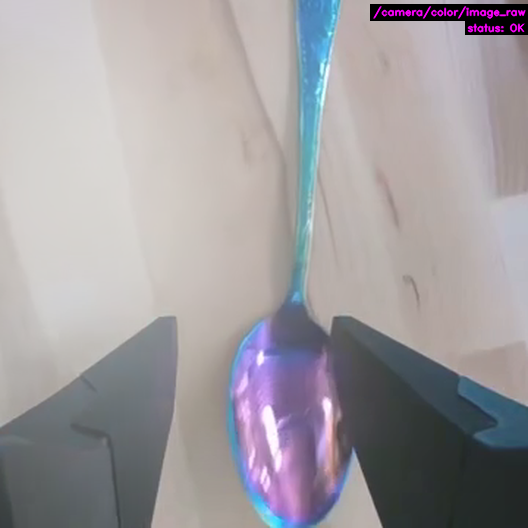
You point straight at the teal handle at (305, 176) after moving 2.1 cm to the right and 2.4 cm up.
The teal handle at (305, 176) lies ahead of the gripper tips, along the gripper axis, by 8.1 cm.
